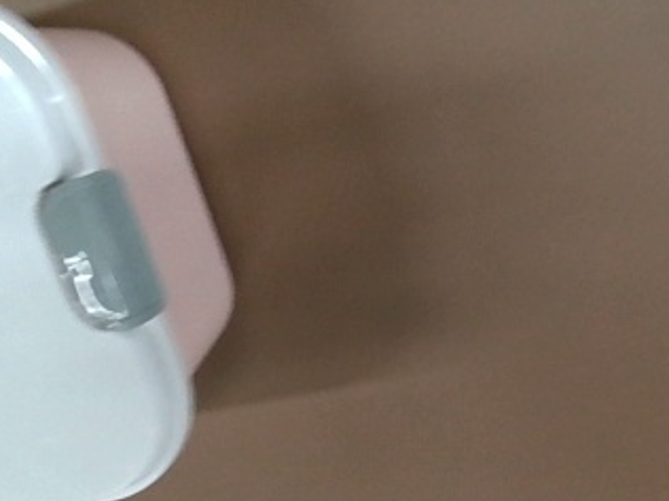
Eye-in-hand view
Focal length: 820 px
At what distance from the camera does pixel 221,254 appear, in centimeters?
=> 50.0cm
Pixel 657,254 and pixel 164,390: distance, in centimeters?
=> 27.2cm
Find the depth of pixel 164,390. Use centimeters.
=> 36.9cm
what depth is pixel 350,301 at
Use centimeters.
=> 50.0cm
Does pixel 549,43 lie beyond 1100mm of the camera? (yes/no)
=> no
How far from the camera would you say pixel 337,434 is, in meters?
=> 0.531m
